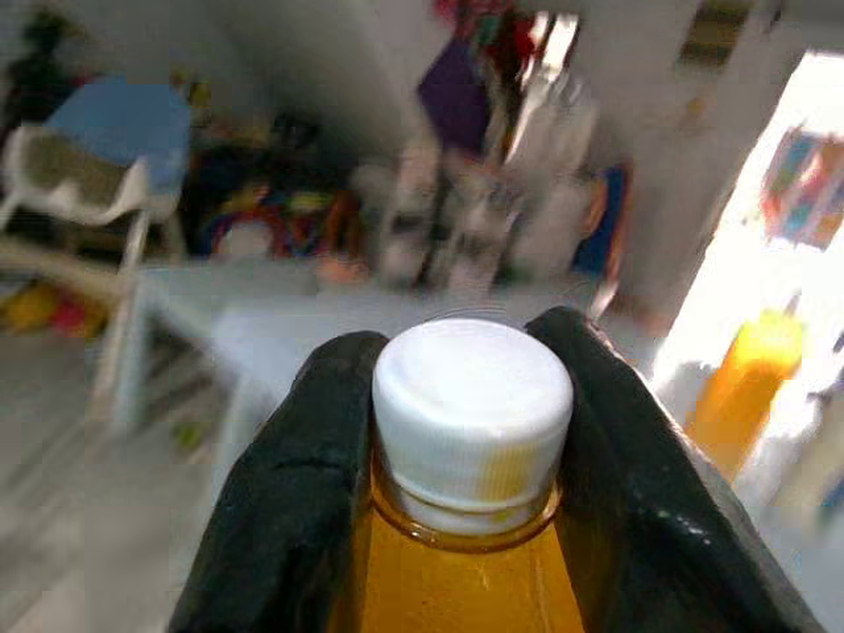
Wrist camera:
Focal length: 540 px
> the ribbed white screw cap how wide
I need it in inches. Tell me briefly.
The width of the ribbed white screw cap is 1.0 inches.
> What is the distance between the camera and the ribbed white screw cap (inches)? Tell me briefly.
Looking through the camera, the ribbed white screw cap is about 2.5 inches away.
